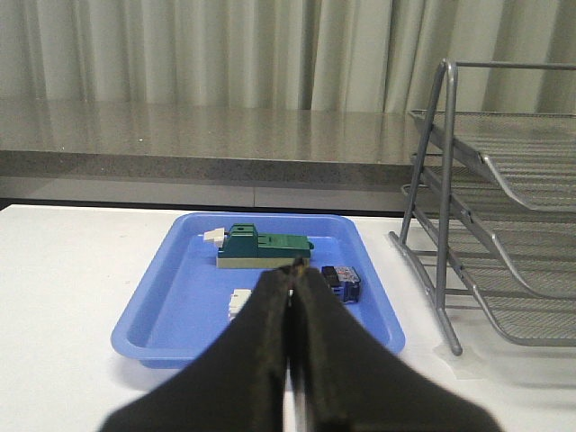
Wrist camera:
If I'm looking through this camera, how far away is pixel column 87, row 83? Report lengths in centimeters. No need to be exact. 130 cm from the camera.
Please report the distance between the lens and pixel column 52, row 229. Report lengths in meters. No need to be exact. Around 0.67 m.
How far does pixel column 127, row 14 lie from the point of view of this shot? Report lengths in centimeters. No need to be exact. Depth: 125 cm.
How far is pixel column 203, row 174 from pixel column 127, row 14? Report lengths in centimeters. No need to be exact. approx 76 cm
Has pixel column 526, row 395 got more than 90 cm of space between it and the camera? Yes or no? no
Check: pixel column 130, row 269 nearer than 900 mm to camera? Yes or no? yes
